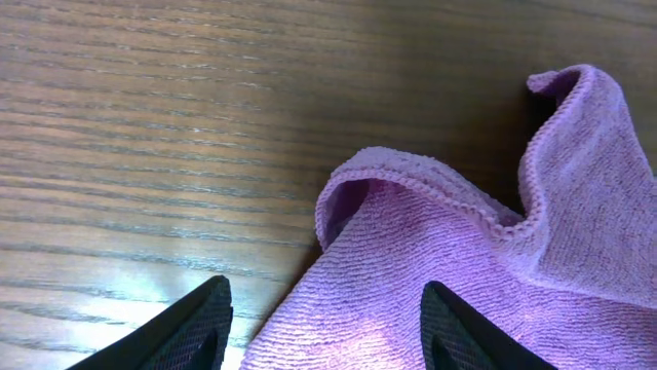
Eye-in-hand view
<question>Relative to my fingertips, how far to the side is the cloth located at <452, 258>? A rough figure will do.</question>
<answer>Right 6 cm.</answer>
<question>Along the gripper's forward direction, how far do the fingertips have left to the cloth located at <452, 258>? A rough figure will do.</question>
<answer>5 cm.</answer>
